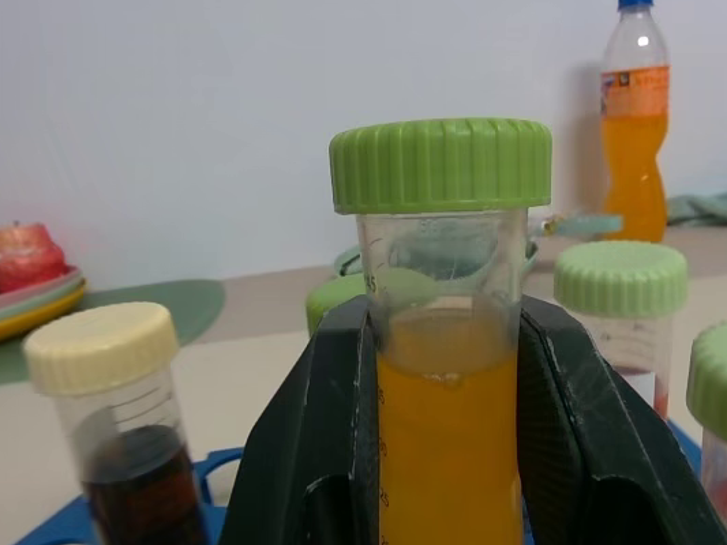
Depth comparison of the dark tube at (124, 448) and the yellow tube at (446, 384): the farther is the dark tube.
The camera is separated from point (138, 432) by 5.8 inches.
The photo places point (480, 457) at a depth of 3.2 inches.
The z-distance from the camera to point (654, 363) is 5.5 inches.
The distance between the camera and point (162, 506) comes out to 6.1 inches.
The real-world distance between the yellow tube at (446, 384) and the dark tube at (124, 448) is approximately 4.1 inches.
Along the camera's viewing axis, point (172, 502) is 6.2 inches out.
